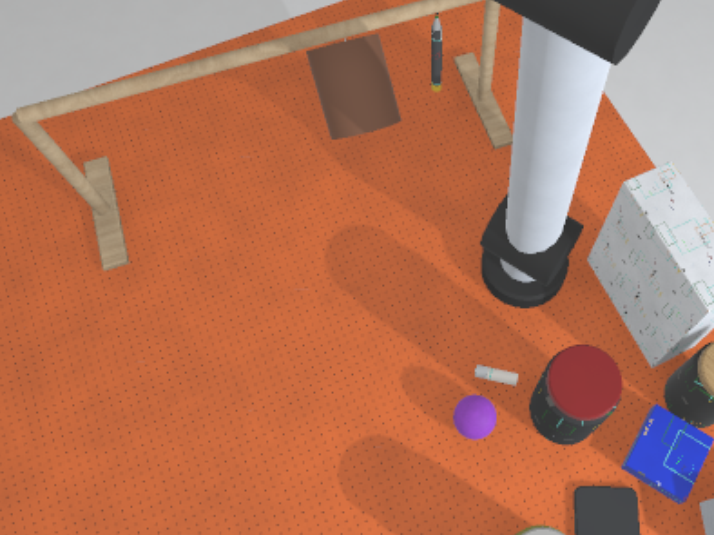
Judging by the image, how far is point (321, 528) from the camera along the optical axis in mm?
845

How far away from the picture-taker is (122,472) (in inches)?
35.11

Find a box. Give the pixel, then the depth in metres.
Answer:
[667, 454], 0.805 metres

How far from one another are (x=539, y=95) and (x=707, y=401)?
427mm

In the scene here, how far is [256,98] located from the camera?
1068mm

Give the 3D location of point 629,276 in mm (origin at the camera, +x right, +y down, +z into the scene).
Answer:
(310, 11, 819)

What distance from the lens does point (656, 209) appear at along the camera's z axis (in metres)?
0.72

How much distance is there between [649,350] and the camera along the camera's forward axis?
0.85 metres

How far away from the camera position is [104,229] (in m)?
1.00

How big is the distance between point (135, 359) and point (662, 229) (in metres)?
0.62

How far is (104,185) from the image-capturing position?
3.352 ft

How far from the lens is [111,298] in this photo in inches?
38.32

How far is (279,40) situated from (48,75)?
1470 millimetres

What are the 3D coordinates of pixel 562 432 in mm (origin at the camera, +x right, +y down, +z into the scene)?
(219, 175, 784)

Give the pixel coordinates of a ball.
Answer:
(475, 416)
